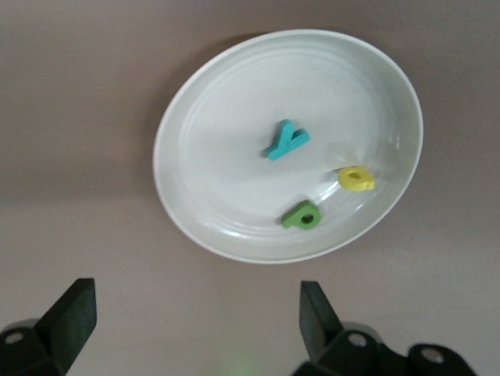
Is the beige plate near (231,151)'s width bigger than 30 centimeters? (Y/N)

N.

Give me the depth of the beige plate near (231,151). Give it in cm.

That's 26.9 centimeters.

